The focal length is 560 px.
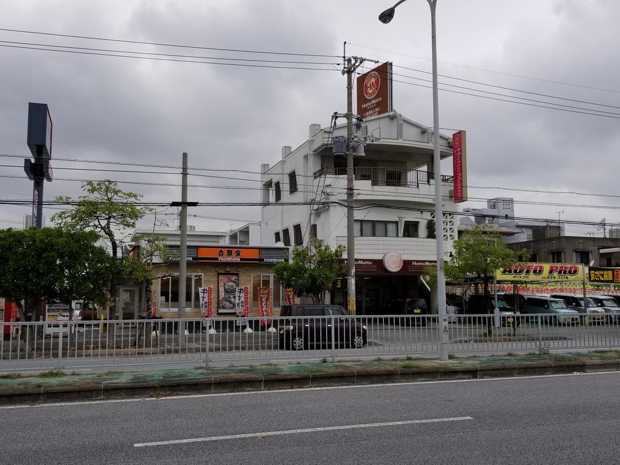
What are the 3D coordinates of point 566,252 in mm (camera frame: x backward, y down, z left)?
(-50435, 1828, -22850)

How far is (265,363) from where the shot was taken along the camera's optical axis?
519 inches

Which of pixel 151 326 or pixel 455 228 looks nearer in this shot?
pixel 151 326

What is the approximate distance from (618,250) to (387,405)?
50.7 m

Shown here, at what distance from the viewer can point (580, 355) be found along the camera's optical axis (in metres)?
14.7

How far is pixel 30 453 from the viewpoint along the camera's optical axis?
6.14 m

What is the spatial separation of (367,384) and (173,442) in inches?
213

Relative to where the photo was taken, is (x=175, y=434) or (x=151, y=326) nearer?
(x=175, y=434)

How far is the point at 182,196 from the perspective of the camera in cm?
2141

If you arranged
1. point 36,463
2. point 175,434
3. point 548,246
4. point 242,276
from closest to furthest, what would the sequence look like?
point 36,463, point 175,434, point 242,276, point 548,246

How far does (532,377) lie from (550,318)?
11.8 feet

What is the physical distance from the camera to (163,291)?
31.1 meters

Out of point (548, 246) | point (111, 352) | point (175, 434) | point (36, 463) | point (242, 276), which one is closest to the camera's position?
point (36, 463)

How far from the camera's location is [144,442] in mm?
6551

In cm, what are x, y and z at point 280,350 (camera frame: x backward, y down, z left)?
(-1339, 282, 69)

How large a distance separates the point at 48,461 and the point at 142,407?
119 inches

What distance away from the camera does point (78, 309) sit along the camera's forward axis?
30158mm

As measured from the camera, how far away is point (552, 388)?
10.5 meters

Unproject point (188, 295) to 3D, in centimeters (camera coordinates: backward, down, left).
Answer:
(-3152, 355, 683)

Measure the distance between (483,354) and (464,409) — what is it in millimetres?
7047

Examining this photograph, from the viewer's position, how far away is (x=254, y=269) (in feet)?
106

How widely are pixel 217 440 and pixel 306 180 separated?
30.9 meters

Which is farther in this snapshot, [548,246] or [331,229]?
[548,246]
